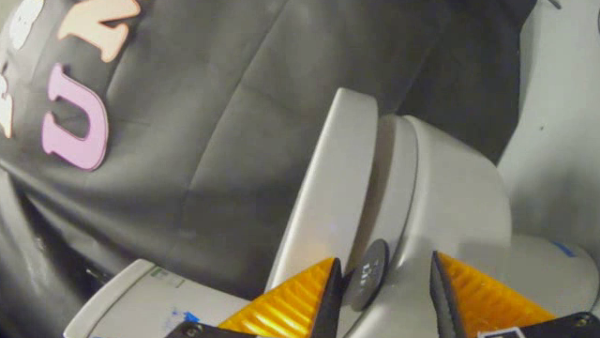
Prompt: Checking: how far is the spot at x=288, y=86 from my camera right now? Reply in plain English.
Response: The distance from the camera to the spot at x=288, y=86 is 0.691 meters.

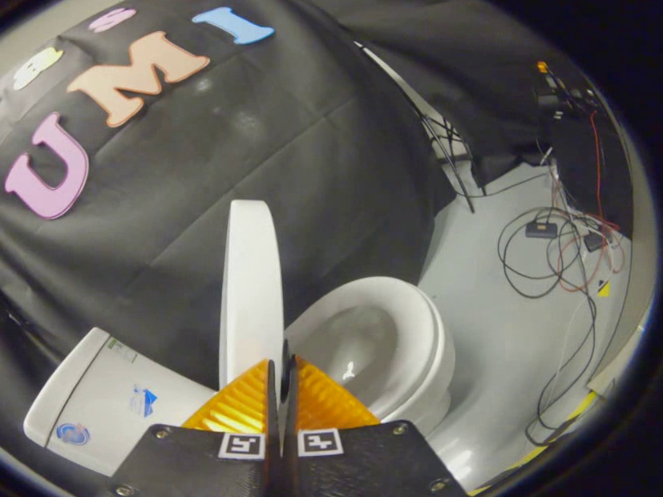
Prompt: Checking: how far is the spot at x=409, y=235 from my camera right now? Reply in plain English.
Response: The distance from the camera to the spot at x=409, y=235 is 0.863 meters.

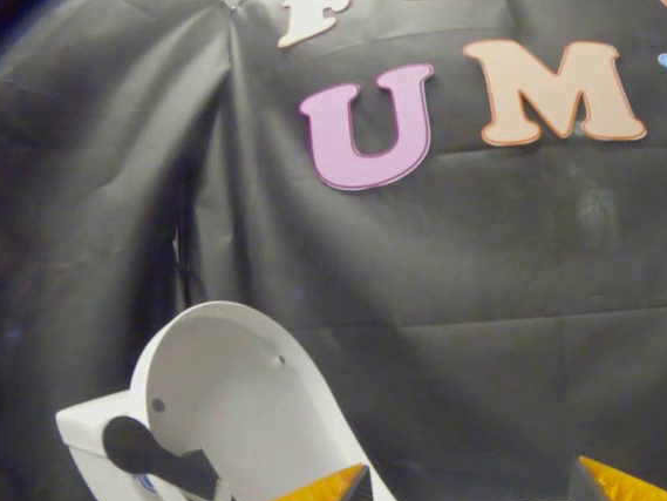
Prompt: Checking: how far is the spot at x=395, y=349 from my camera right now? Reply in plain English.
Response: The distance from the camera to the spot at x=395, y=349 is 0.734 meters.

